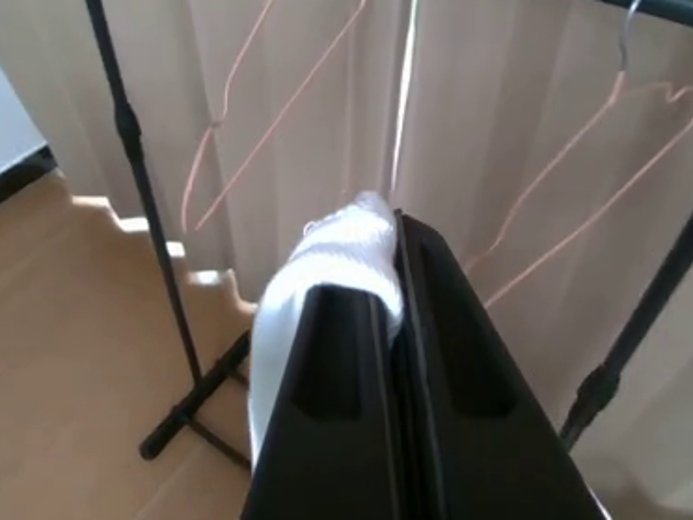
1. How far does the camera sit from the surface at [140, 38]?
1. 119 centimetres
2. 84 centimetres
1
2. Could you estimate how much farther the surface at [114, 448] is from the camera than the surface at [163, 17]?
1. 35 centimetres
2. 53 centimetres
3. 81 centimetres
1
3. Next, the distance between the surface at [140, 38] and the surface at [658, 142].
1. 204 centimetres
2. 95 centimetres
2
